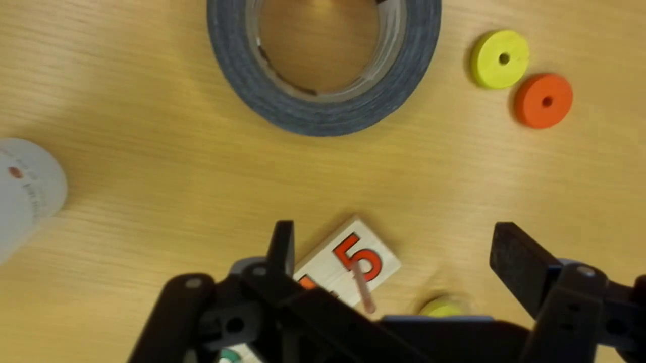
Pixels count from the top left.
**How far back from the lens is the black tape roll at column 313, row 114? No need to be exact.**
about 20 centimetres

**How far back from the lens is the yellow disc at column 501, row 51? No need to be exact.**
about 24 centimetres

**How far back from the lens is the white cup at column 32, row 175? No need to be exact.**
about 22 centimetres

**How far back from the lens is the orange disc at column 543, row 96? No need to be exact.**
about 25 centimetres

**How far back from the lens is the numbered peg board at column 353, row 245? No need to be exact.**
about 27 centimetres

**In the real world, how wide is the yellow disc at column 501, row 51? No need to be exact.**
about 4 centimetres

